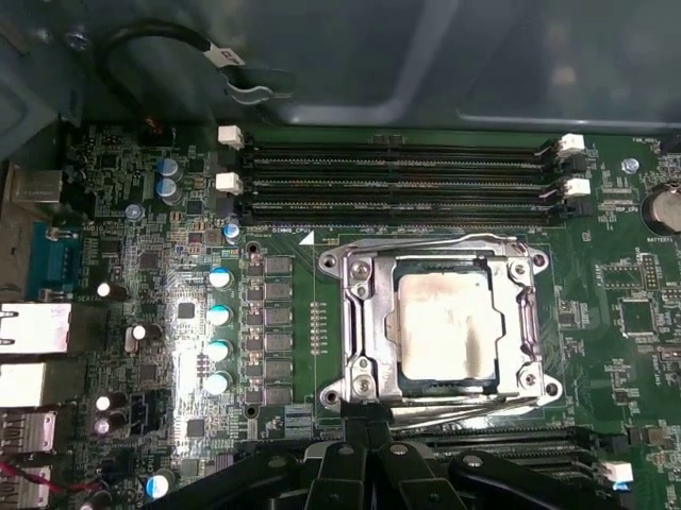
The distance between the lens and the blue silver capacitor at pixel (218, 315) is 17 cm.
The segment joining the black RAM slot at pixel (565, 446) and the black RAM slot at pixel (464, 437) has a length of 4 cm.
